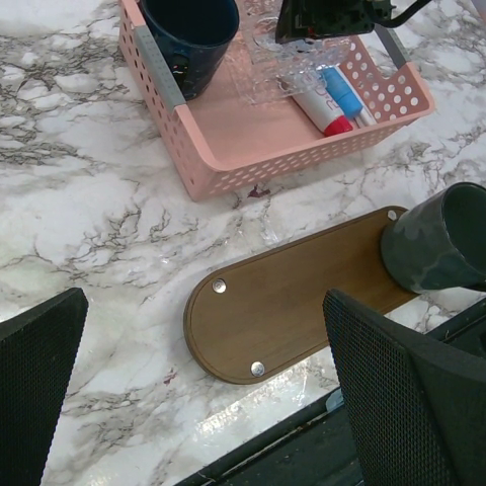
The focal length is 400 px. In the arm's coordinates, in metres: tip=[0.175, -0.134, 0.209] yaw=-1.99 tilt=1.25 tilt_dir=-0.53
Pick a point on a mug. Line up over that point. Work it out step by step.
Mug: pixel (444, 233)
Going straight down, the gripper lands at: (133, 351)
Error right in the picture ≈ 0.236 m
Error up in the picture ≈ 0.094 m
Picture right, in the arm's axes = (cos(yaw), sin(yaw)) = (cos(-1.99), sin(-1.99)) = (-0.407, -0.913)
Picture up, in the arm's axes = (-sin(yaw), cos(yaw)) = (0.913, -0.407)
Move = error right * picture right + error up * picture up = 0.236 * (-0.407, -0.913) + 0.094 * (0.913, -0.407) = (-0.010, -0.254) m
New position = tip + move = (0.175, -0.134) + (-0.010, -0.254) = (0.165, -0.388) m
Length of the move = sqrt((-0.010)^2 + (-0.254)^2) = 0.254 m
Lined up already (within 0.02 m)? 0.254 >= 0.02, so no
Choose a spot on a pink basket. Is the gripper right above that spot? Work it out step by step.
Pink basket: pixel (229, 144)
Going straight down, the gripper lands at: (133, 351)
Error right in the picture ≈ 0.082 m
Error up in the picture ≈ 0.216 m
Picture right, in the arm's axes = (cos(yaw), sin(yaw)) = (cos(-1.99), sin(-1.99)) = (-0.407, -0.913)
Picture up, in the arm's axes = (-sin(yaw), cos(yaw)) = (0.913, -0.407)
Move = error right * picture right + error up * picture up = 0.082 * (-0.407, -0.913) + 0.216 * (0.913, -0.407) = (0.164, -0.163) m
New position = tip + move = (0.175, -0.134) + (0.164, -0.163) = (0.339, -0.297) m
Length of the move = sqrt(0.164^2 + (-0.163)^2) = 0.231 m
Lined up (within 0.02 m)? 0.231 >= 0.02, so no
